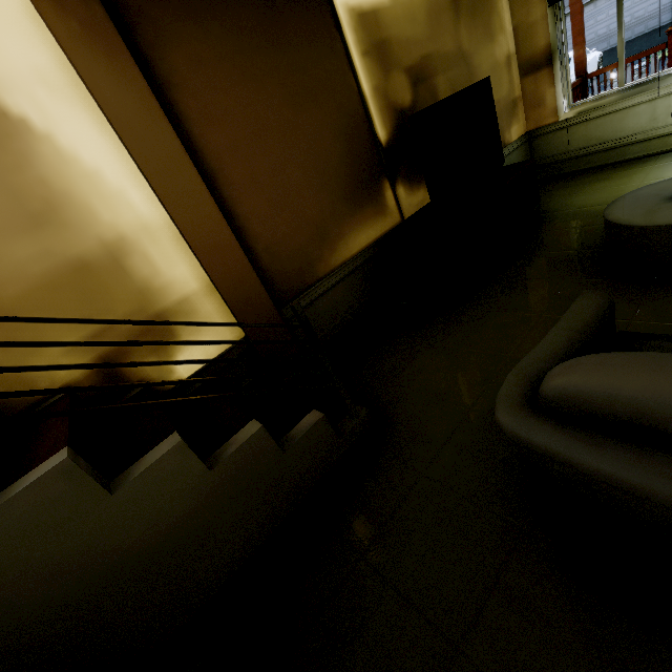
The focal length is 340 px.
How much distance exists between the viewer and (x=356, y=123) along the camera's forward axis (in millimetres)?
2922

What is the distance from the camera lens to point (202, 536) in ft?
4.84

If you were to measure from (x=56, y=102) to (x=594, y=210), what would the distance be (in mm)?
4431

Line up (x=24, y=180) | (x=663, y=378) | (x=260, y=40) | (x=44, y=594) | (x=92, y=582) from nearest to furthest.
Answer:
(x=663, y=378)
(x=44, y=594)
(x=92, y=582)
(x=24, y=180)
(x=260, y=40)

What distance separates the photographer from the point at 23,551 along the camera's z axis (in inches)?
43.6

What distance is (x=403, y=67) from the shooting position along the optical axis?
3176 millimetres

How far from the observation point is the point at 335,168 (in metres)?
2.85

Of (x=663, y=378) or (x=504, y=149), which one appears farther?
(x=504, y=149)

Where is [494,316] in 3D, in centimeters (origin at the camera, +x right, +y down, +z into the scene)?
(124, -15, 264)

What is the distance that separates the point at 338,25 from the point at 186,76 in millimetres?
1428

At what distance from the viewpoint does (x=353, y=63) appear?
2.81m

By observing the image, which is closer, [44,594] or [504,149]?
[44,594]

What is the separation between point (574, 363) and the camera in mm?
849

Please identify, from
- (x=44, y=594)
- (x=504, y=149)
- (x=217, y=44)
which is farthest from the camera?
(x=504, y=149)

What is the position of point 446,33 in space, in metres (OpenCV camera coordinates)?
(1.15, -3.13, 3.47)

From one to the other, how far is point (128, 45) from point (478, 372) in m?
2.84

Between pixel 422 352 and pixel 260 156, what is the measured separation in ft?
6.22

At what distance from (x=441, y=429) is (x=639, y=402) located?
129cm

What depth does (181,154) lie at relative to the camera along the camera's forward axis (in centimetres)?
209

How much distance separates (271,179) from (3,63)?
4.72 feet

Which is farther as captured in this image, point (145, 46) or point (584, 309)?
point (145, 46)

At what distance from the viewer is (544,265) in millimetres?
2963

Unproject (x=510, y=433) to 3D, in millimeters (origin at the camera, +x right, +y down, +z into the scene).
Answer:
(482, 268, 926)
